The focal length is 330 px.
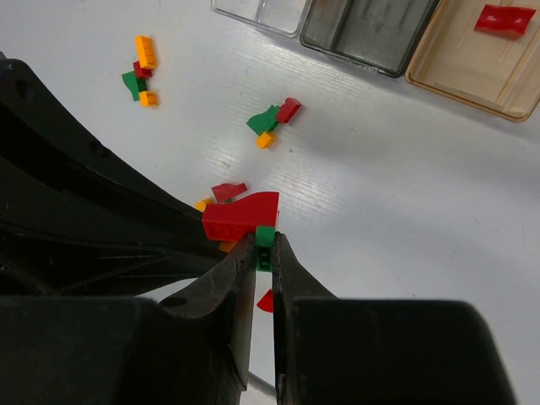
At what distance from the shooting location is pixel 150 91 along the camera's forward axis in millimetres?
378

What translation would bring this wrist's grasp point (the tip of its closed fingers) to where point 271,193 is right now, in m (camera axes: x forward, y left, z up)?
(0.000, -0.003, 0.022)

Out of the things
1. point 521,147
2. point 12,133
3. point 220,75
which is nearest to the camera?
point 12,133

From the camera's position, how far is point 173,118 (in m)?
0.37

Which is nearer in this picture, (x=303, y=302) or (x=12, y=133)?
(x=303, y=302)

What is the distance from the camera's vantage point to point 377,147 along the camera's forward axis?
301 mm

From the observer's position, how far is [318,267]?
349mm

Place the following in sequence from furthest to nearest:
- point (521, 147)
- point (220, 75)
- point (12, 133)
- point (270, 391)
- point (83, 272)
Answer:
1. point (270, 391)
2. point (220, 75)
3. point (521, 147)
4. point (83, 272)
5. point (12, 133)

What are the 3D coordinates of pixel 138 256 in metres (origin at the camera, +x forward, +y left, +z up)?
(0.151, 0.063, -0.026)

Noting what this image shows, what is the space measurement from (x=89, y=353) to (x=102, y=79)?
17.64 inches

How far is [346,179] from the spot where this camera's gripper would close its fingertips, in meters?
0.19

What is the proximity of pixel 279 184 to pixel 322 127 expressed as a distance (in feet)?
0.24

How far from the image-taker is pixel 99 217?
0.13m

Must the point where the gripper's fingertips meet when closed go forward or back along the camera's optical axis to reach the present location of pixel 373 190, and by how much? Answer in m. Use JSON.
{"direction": "forward", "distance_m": 0.162}

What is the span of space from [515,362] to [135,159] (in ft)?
1.48

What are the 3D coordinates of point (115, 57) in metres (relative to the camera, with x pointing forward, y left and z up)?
(0.386, 0.190, 0.168)

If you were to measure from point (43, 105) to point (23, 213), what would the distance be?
0.04 m

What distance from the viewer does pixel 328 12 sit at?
0.29 m

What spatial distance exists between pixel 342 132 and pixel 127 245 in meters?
0.23

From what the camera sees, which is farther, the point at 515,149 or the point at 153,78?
the point at 153,78

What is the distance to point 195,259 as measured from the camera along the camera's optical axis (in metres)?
0.16

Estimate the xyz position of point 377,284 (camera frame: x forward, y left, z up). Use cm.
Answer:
(32.9, -10.0, -8.4)

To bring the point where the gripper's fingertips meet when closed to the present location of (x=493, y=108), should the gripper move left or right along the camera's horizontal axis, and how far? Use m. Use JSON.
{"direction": "right", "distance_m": 0.144}

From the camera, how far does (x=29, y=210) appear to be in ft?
0.35

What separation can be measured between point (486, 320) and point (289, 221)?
0.670ft

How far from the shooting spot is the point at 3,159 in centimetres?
10.5
